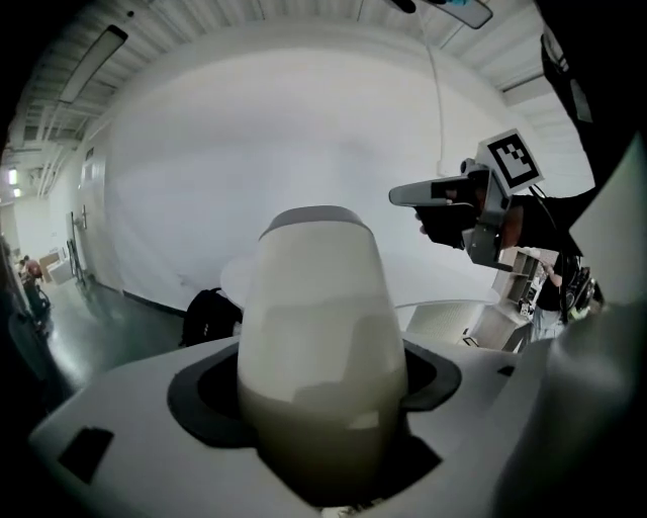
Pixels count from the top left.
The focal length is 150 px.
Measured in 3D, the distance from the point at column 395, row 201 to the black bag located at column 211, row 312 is 1.056 m.
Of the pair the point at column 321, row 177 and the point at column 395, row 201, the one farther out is the point at column 321, row 177.
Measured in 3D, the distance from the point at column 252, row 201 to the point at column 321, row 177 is 0.411 m.
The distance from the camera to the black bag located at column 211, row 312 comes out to 0.786 m.
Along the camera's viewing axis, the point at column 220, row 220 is 0.819 m out.
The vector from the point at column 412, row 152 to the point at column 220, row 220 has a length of 1.212 m.
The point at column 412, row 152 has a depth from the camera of 0.699 m.
